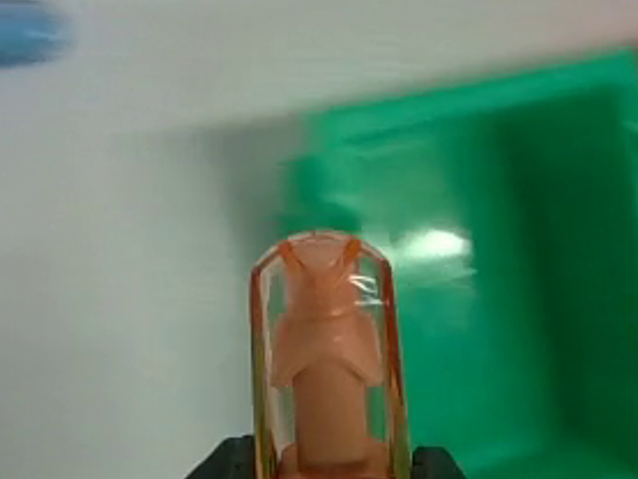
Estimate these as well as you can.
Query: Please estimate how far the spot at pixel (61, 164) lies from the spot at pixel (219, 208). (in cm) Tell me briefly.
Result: Around 6 centimetres, point to point.
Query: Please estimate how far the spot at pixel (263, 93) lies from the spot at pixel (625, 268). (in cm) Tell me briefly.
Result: Around 15 centimetres, point to point.
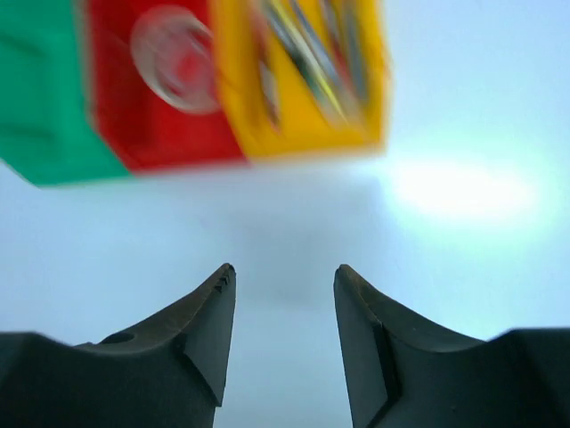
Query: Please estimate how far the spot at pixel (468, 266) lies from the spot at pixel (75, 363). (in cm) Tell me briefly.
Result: Around 33 centimetres, point to point.
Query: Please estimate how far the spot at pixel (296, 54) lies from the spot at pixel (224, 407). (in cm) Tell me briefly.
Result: Around 36 centimetres, point to point.
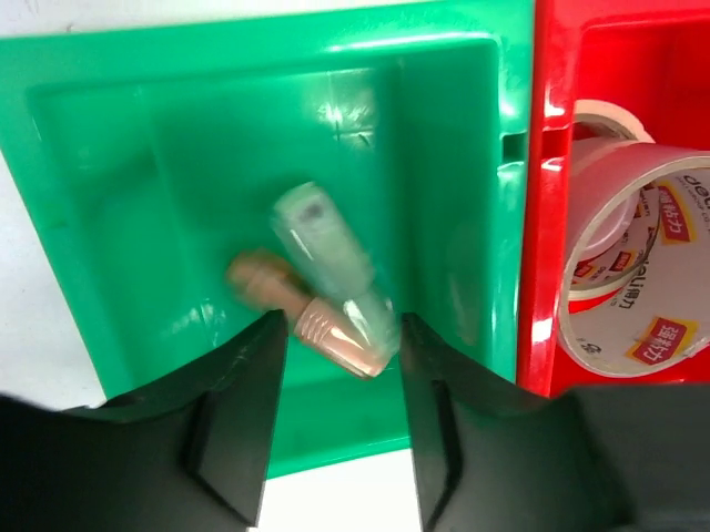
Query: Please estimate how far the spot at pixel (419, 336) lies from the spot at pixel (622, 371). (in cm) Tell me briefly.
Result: Around 10 centimetres, point to point.
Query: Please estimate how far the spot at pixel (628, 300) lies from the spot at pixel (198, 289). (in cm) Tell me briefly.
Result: Around 19 centimetres, point to point.
